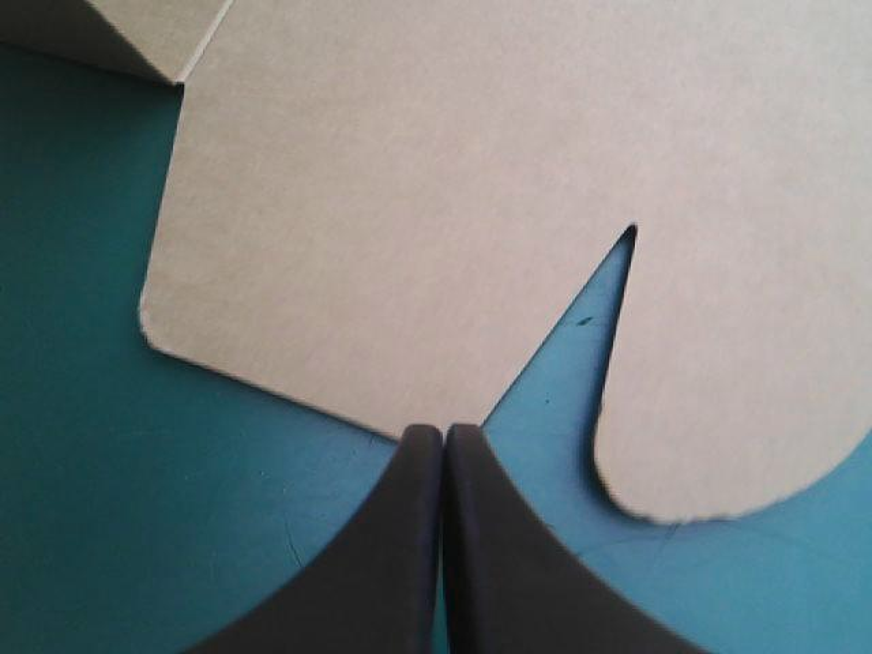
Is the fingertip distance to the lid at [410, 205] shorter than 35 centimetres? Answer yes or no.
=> Yes
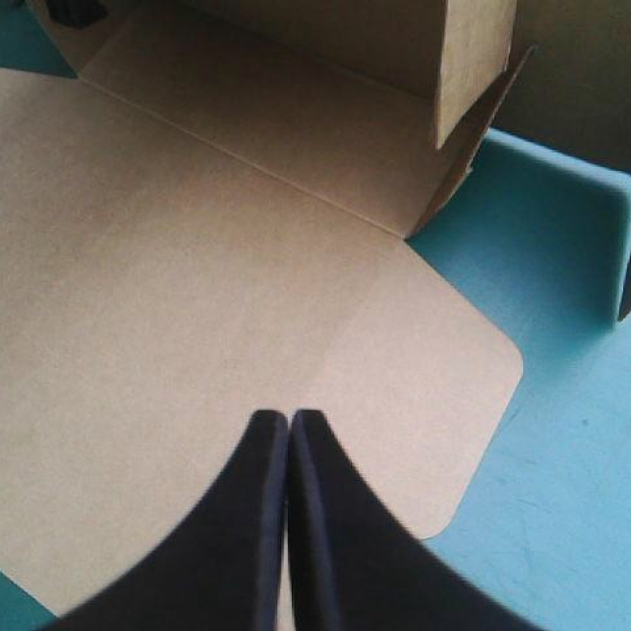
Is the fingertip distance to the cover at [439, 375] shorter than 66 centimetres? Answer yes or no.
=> Yes
